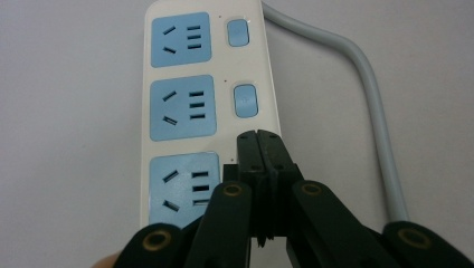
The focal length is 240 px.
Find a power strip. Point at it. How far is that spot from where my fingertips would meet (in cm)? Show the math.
Where the fingertips would meet: at (257, 150), depth ~ 11.4 cm
Power strip: at (209, 102), depth ~ 12.8 cm
Forward = object depth - fingertip depth = 12.8 - 11.4 = 1.4 cm
Right of the fingertips ~ -2.4 cm
Down from the fingertips ~ -2.4 cm
Distance = sqrt(forward**2 + right**2 + down**2) = sqrt(1.4**2 + (-2.4)**2 + (-2.4)**2) = 3.7 cm
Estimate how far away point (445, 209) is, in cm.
12.9
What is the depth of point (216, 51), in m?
0.137
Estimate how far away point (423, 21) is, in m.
0.163
